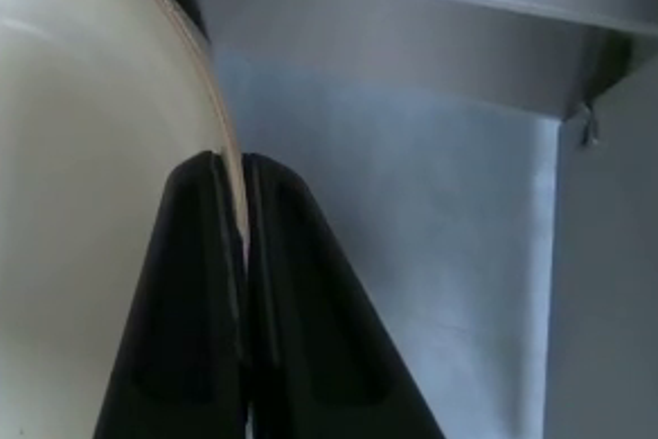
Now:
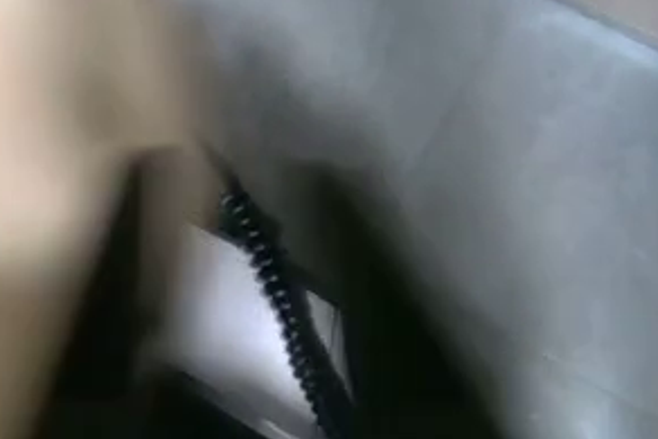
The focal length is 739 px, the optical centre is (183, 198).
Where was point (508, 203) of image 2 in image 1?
[367, 219]
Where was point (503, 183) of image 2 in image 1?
[361, 206]
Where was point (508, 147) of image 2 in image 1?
[357, 181]
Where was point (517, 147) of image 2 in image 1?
[363, 179]
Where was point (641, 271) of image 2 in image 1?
[465, 242]
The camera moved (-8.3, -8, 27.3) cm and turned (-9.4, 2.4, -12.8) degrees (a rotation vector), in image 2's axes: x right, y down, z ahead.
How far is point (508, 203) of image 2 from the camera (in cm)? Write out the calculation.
Match in image 1: (367, 219)
Lens distortion: small
Without the rotation = (367, 219) rotated by (9.4, -2.4, 12.8) degrees = (340, 135)
Disparity in x = 340 - 508 = -168 px
Pixels from centre = 340 - 183 = 157 px
Depth = (focal length * move right - pixels from centre * move ahead) / disparity = (739 * (-8.3) - 157 * 27.3) / (-168) = (-6133.7 - 4286.1) / (-168) = -10419.8 / (-168) = 62.0 cm
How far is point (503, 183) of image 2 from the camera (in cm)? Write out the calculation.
Match in image 1: (361, 206)
Lens distortion: small
Without the rotation = (361, 206) rotated by (9.4, -2.4, 12.8) degrees = (337, 121)
Disparity in x = 337 - 503 = -166 px
Pixels from centre = 337 - 183 = 154 px
Depth = (focal length * move right - pixels from centre * move ahead) / disparity = (739 * (-8.3) - 154 * 27.3) / (-166) = (-6133.7 - 4204.2) / (-166) = -10337.9 / (-166) = 62.3 cm
